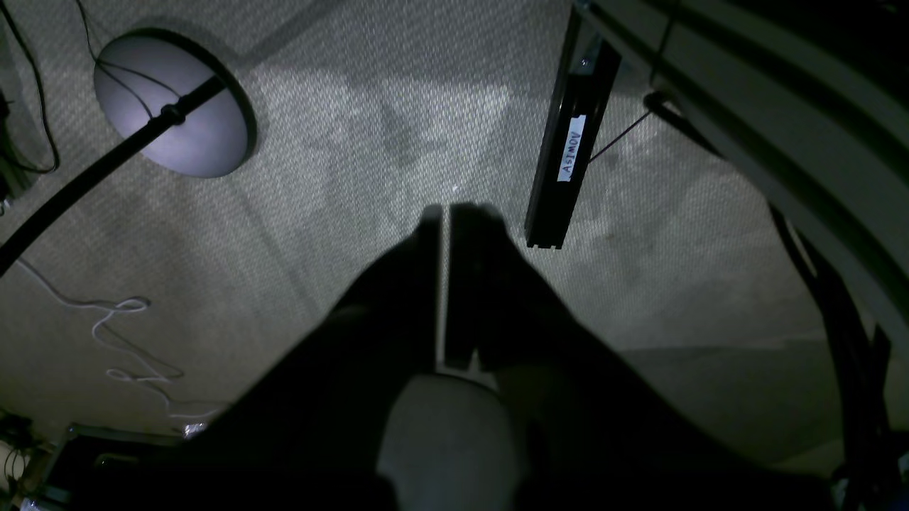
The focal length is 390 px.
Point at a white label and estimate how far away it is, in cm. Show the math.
Position in the image: (572, 148)
Opposite edges: (564, 181), (579, 116)
Span in the image = √((579 - 564)² + (181 - 116)²) = 67 px
Actual span ≈ 9.9 cm
Depth = focal length · actual span / span in the image = 390 · 9.9 / 67 = 57.6 cm
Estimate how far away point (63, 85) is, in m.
0.604
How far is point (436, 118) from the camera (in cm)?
60.3
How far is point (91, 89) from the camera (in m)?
0.606
